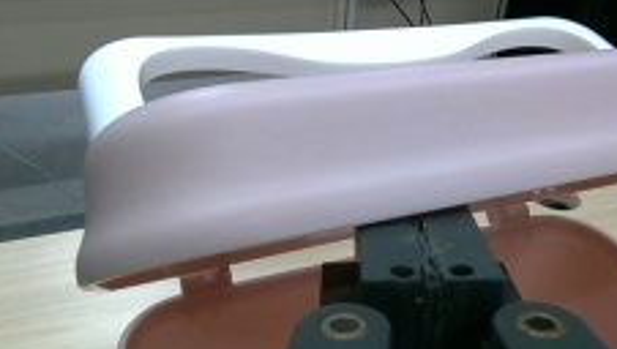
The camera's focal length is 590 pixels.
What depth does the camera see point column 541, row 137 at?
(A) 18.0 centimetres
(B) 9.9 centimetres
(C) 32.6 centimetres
(B) 9.9 centimetres
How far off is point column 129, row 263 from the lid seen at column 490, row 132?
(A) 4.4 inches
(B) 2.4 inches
(B) 2.4 inches
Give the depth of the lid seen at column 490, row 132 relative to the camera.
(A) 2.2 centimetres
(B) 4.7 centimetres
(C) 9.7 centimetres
(C) 9.7 centimetres
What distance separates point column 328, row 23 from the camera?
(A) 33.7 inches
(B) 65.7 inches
(B) 65.7 inches
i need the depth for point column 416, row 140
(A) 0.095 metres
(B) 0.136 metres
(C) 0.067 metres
(A) 0.095 metres
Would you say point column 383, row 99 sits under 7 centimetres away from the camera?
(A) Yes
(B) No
(B) No
